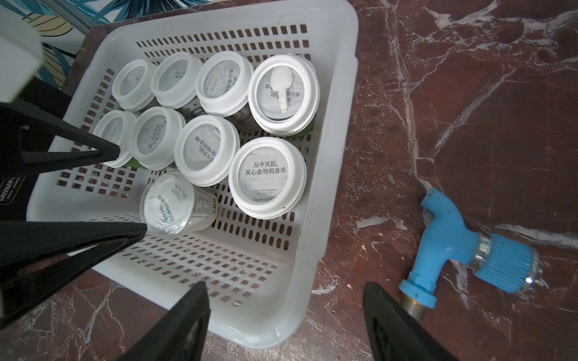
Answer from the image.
Are my fingertips within 7 centimetres of the blue tap at pixel column 447, row 237? (yes/no)
Answer: no
